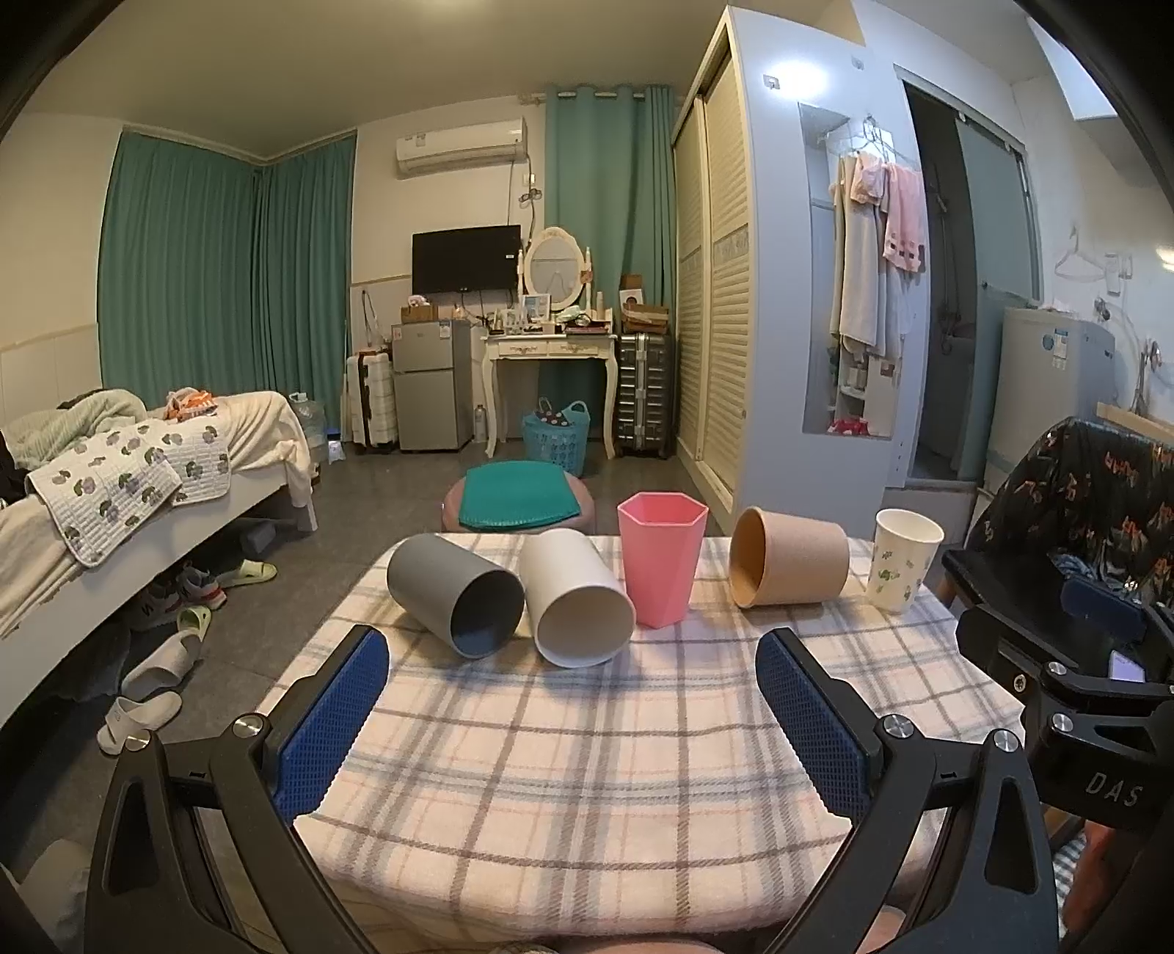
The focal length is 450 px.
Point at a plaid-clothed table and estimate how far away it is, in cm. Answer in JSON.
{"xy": [587, 770], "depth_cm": 22.5}
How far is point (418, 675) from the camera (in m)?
0.298
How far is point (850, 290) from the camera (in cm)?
111.8
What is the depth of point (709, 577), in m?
0.420
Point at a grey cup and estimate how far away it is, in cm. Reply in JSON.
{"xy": [455, 594], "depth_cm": 29.1}
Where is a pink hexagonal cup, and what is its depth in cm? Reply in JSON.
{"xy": [660, 558], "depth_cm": 32.6}
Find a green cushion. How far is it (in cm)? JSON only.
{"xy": [516, 498], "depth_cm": 73.5}
